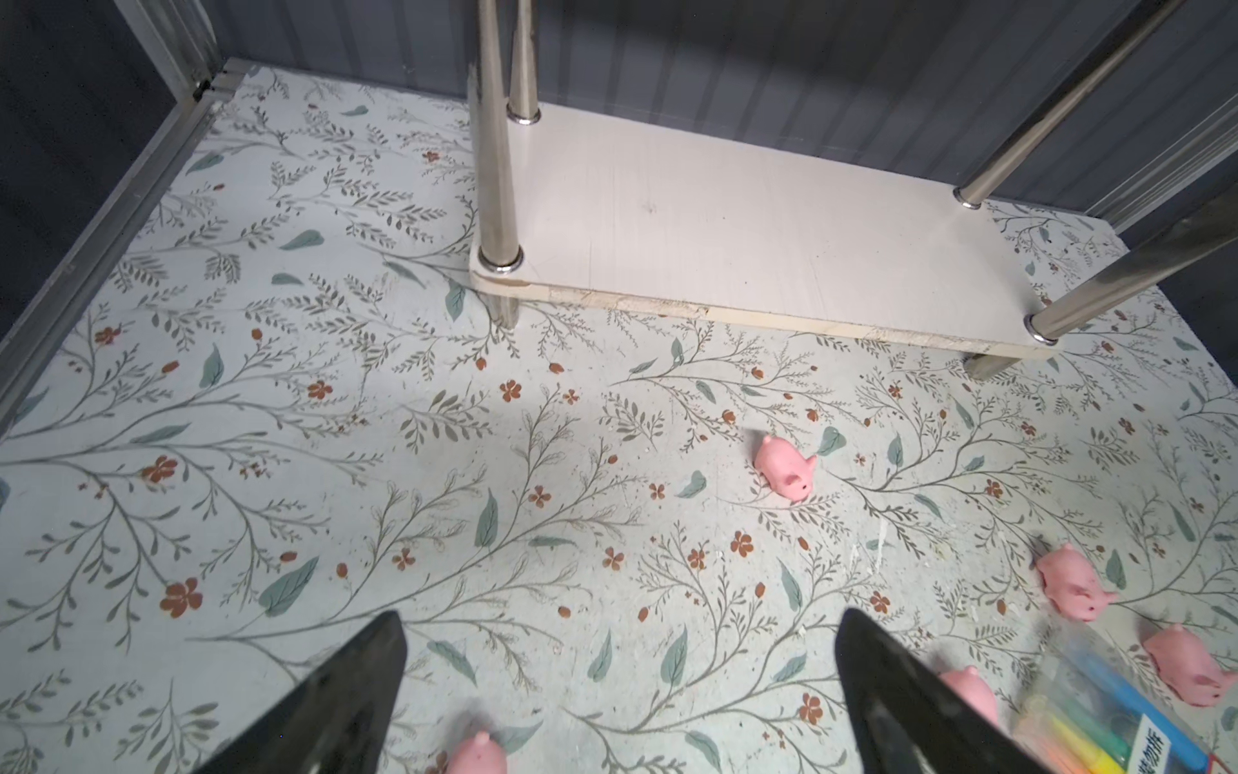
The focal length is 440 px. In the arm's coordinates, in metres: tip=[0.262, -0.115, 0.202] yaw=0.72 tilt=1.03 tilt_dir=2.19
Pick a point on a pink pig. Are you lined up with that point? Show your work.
Pink pig: at (1072, 584)
Where the gripper would land, going straight down: (557, 663)
Gap right in the picture ≈ 0.371 m
Gap up in the picture ≈ 0.045 m
Picture right, in the arm's axes = (cos(yaw), sin(yaw)) = (cos(0.72), sin(0.72)) = (0.752, 0.659)
Picture up, in the arm's axes = (-sin(yaw), cos(yaw)) = (-0.659, 0.752)
Move = gap right × picture right + gap up × picture up = 0.371 × (0.752, 0.659) + 0.045 × (-0.659, 0.752) = (0.249, 0.278) m
Target = tip + move = (0.262, -0.115) + (0.249, 0.278) = (0.511, 0.163) m
Distance to move = √(0.249² + 0.278²) = 0.373 m
Lined up (within 0.02 m)? 0.373 ≥ 0.02, so no
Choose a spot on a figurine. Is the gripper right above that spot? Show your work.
Figurine: at (780, 463)
Where the gripper would land, going straight down: (557, 663)
Gap right in the picture ≈ 0.153 m
Gap up in the picture ≈ 0.116 m
Picture right, in the arm's axes = (cos(yaw), sin(yaw)) = (cos(0.72), sin(0.72)) = (0.752, 0.659)
Picture up, in the arm's axes = (-sin(yaw), cos(yaw)) = (-0.659, 0.752)
Move = gap right × picture right + gap up × picture up = 0.153 × (0.752, 0.659) + 0.116 × (-0.659, 0.752) = (0.039, 0.188) m
Target = tip + move = (0.262, -0.115) + (0.039, 0.188) = (0.301, 0.073) m
Distance to move = √(0.039² + 0.188²) = 0.192 m
Lined up (within 0.02 m)? 0.192 ≥ 0.02, so no
